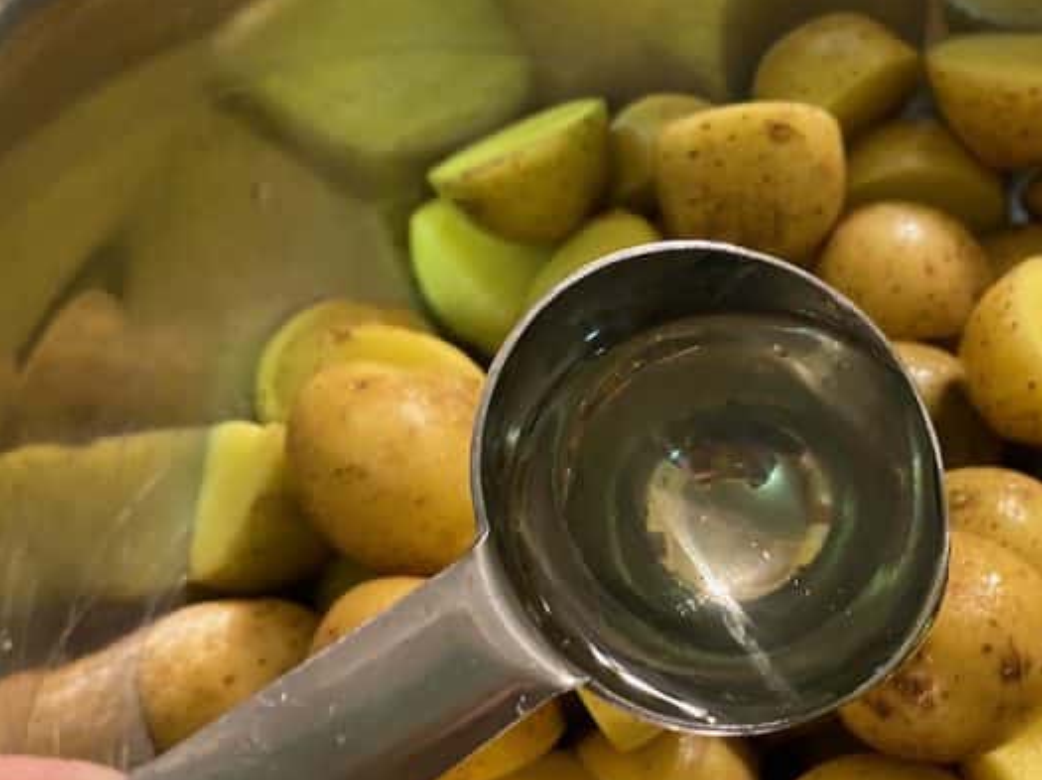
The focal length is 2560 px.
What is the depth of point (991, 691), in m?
0.28
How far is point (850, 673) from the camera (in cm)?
27.5
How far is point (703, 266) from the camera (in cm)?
28.4
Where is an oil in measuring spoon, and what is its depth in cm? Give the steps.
Pixel: (727, 505)
Edges: (517, 505), (933, 509)
Apparent size = √((933 - 517)² + (509 - 505)²) = 416 px
Real size ≈ 4.6 cm
Depth = focal length · real size / apparent size = 2560 · 4.6 / 416 = 28.3 cm
